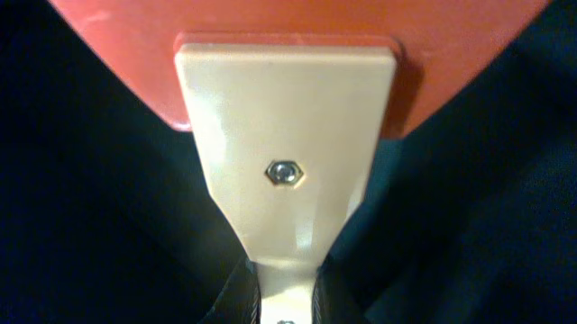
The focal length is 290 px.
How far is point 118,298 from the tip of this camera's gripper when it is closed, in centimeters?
6.4

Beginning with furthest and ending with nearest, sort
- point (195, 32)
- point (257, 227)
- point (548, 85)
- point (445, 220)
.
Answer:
point (445, 220), point (548, 85), point (257, 227), point (195, 32)

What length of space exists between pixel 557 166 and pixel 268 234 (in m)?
0.13

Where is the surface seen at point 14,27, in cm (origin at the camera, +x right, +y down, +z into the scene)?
(-11.9, -5.9, 12.7)

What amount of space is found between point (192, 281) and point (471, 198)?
13.9 cm

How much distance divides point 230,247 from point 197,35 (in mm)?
118

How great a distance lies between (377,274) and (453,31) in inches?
4.99

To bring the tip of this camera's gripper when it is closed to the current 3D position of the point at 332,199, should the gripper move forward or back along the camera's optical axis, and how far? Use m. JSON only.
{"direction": "back", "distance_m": 0.032}

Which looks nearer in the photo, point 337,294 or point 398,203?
point 337,294

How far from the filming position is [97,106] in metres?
0.13

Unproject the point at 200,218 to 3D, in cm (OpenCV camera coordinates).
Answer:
(-4.2, 2.8, 14.4)

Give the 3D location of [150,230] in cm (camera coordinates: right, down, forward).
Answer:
(-7.0, 3.6, 14.9)

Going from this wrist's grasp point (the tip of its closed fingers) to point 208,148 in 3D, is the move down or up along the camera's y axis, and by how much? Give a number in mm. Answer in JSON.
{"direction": "up", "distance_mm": 37}

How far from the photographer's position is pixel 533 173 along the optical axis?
12.1 cm

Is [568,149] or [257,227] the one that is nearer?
[257,227]

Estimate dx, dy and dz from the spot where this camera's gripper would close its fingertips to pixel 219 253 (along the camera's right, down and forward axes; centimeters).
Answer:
(-3.3, 1.2, 5.3)

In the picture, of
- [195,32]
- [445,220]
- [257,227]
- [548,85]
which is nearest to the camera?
[195,32]

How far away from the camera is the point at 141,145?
13.7cm

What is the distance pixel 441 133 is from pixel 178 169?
0.12 metres

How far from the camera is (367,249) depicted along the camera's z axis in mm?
140

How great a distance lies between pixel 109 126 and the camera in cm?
13.6

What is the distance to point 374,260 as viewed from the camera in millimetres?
142

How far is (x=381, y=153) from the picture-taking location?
12.5 cm

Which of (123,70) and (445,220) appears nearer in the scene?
(123,70)

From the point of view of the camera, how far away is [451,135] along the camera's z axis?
120 mm

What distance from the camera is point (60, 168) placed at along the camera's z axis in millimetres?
129
